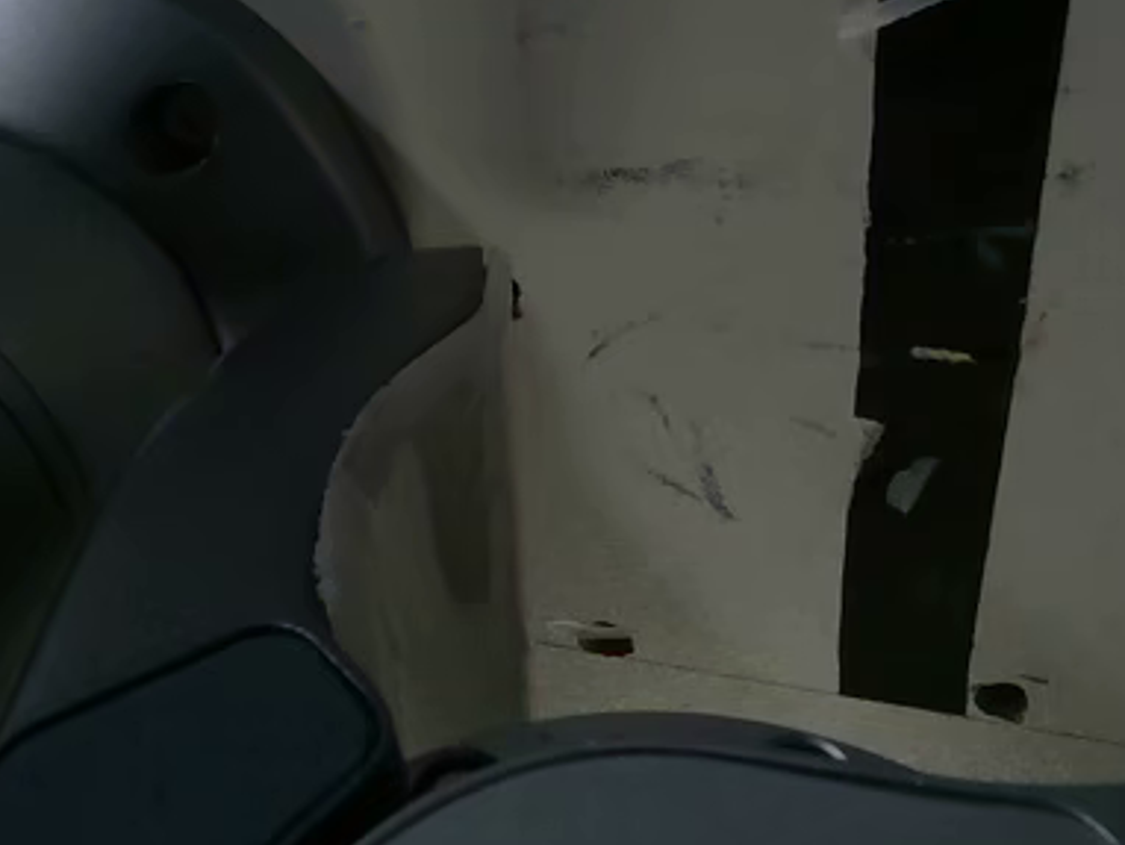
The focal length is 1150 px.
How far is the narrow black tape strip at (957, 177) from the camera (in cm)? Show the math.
Physical size ~ 2.0 cm
Edge pixels: (871, 165), (1040, 189)
Size in the image = sqrt((1040 - 871)**2 + (189 - 165)**2) = 171 px
Depth = focal length * physical size / size in the image = 1150 * 2.0 / 171 = 13.5 cm
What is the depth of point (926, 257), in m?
0.151
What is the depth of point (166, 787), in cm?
6.6
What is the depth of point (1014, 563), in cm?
17.2
